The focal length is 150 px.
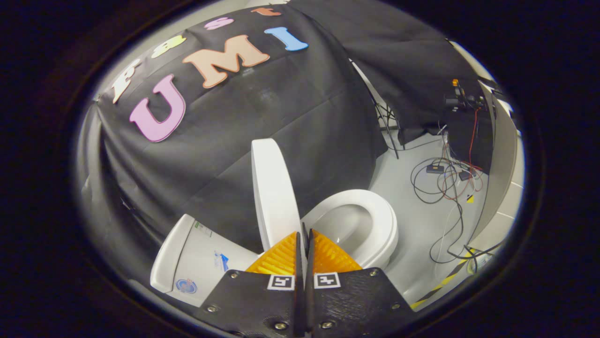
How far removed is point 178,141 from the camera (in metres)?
0.492

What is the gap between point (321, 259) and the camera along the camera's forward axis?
0.091m

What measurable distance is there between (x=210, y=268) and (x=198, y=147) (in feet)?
1.777

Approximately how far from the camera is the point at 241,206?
0.682 m

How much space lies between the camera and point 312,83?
0.661 m

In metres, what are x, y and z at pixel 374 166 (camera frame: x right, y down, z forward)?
(0.503, -0.067, 1.003)

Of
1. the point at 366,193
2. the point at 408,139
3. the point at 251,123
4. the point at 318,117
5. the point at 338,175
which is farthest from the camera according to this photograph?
the point at 408,139

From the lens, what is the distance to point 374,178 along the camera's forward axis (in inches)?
42.62

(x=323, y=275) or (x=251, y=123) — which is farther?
(x=251, y=123)

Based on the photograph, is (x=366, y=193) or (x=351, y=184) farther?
(x=351, y=184)

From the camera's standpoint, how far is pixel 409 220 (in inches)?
25.85

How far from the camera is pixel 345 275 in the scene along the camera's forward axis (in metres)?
0.066

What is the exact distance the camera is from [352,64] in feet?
2.361

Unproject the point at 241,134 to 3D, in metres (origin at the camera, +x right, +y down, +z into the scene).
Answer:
(-0.269, -0.203, 0.611)

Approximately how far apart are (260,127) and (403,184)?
0.941 metres

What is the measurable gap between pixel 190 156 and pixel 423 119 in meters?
1.587

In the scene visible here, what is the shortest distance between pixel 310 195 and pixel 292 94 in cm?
60.3
